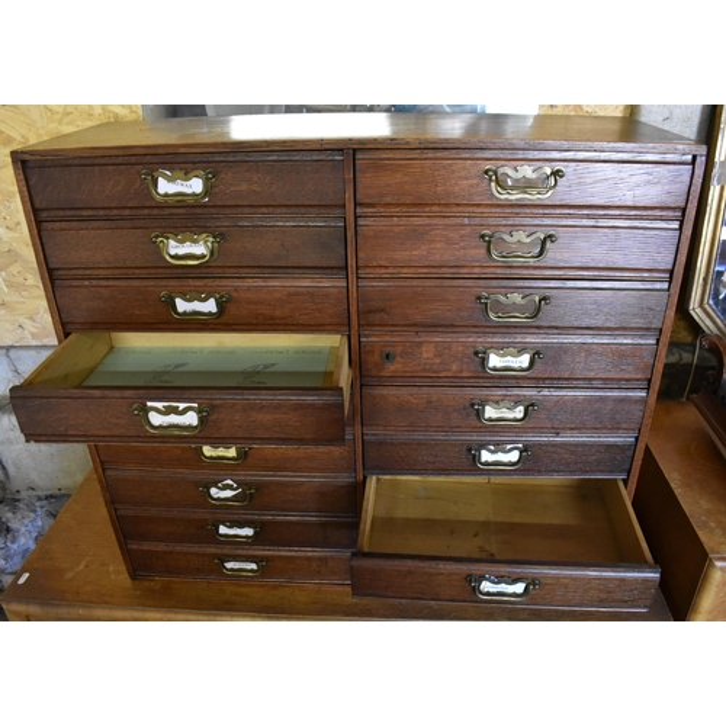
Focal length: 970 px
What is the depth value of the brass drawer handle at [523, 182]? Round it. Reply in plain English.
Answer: Approximately 1.2 m.
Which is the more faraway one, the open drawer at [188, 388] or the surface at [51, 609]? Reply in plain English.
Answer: The surface at [51, 609] is further.
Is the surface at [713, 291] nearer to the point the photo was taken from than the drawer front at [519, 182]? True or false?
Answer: false
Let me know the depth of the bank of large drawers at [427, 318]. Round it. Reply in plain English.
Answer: I'd say 1.3 m.
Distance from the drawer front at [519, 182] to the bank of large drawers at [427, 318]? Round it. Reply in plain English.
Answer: 0.2 m or so.
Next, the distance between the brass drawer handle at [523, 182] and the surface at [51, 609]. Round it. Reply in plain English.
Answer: Approximately 0.9 m.
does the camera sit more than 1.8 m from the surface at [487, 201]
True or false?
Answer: false
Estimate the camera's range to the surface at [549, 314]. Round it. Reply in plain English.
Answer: It's roughly 1.3 m from the lens.
